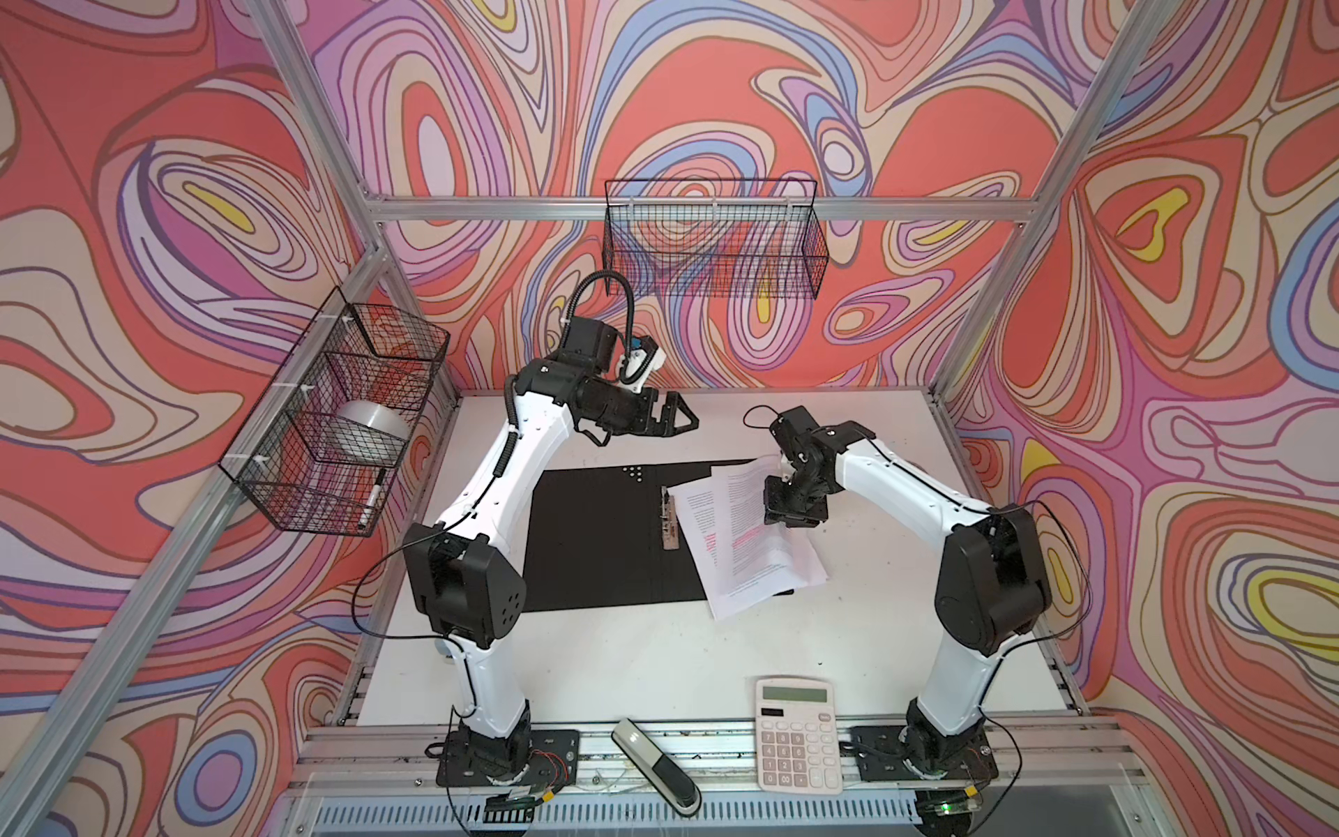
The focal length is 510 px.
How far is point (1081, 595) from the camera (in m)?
0.845
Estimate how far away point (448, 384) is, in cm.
122.3
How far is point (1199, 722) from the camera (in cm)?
65.4
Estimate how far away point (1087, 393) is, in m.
0.825
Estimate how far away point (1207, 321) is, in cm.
64.2
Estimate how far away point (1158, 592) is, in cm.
70.7
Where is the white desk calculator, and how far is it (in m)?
(798, 747), 0.739 m
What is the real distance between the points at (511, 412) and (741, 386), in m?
0.810
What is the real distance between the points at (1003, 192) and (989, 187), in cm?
2.8
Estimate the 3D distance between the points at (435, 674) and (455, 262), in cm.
75.6
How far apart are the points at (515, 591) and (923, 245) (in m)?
0.985
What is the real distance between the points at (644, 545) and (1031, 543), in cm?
62.7
